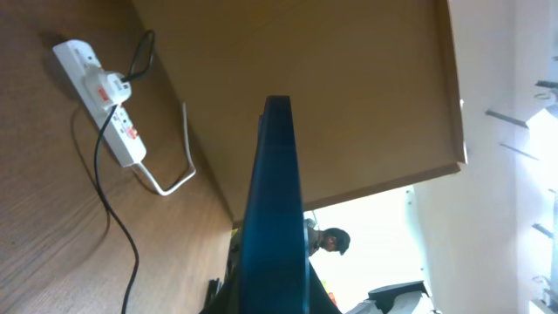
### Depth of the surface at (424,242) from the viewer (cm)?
279.8 cm, roughly.

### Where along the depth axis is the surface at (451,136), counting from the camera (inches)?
Close to 33.9 in.

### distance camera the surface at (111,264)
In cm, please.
About 38.1 cm.

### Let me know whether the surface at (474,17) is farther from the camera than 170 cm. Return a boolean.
True

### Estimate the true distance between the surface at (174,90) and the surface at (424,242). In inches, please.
That's roughly 111.5 in.

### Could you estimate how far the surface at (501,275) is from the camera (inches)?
Somewhere near 113.4 in.

